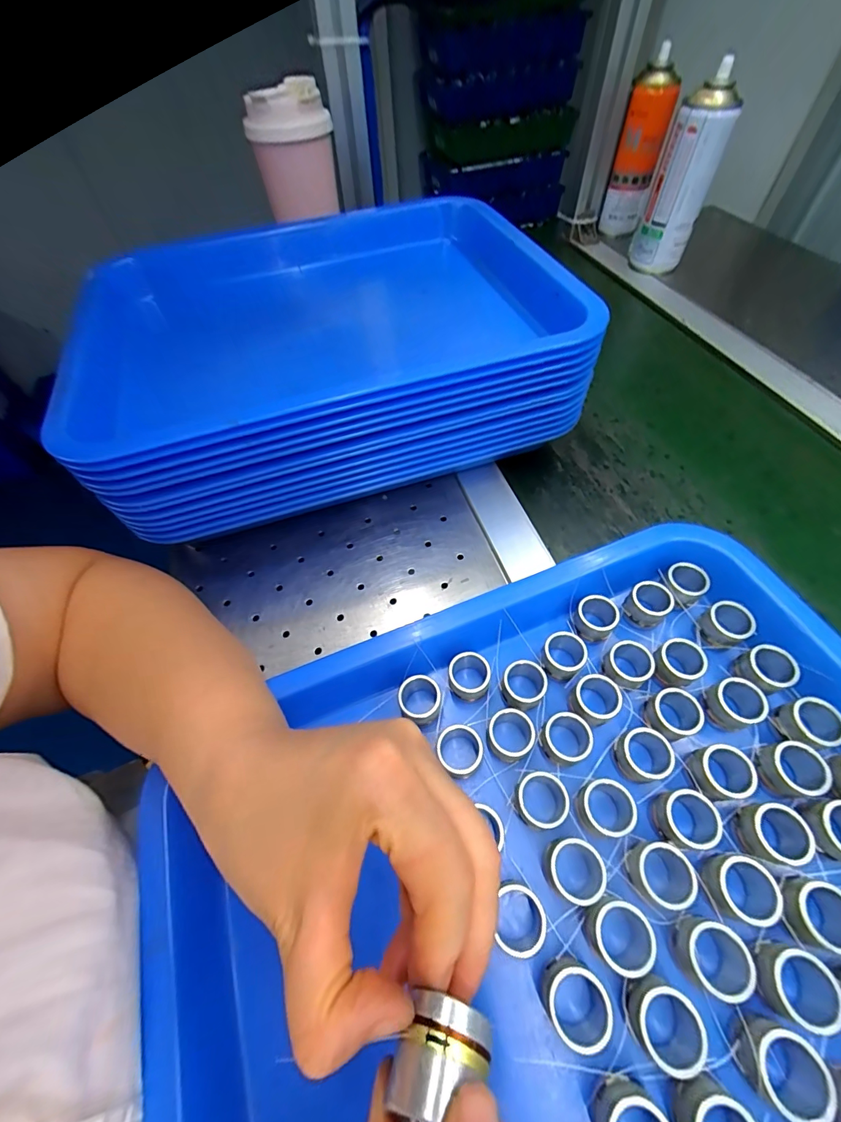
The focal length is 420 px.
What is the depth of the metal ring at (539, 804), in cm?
21.7
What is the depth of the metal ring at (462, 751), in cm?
23.2
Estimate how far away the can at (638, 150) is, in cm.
58.1
